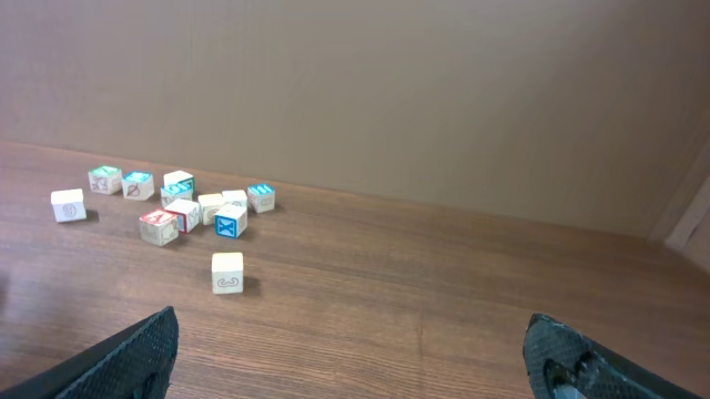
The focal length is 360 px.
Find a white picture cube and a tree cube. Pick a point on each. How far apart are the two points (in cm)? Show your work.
White picture cube: pixel (68, 198), depth ~ 43.7 cm
Tree cube: pixel (159, 222), depth ~ 41.9 cm
Difference in the image plane ~ 12.6 cm
Depth difference = 43.7 - 41.9 = 1.8 cm
Straight-line distance = sqrt(difference in the image plane**2 + depth difference**2) = sqrt(12.6**2 + 1.8**2) = 12.7 cm
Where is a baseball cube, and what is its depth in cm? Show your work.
Location: (183, 208)
Edges: (176, 200), (194, 225)
Apparent size = sqrt((194 - 176)**2 + (225 - 200)**2) = 31 px
Physical size ~ 4.1 cm
Distance from the camera = focal length * physical size / apparent size = 360 * 4.1 / 31 = 47.6 cm
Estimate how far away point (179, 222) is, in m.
0.45
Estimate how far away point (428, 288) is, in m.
0.42
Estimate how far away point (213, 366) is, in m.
0.29
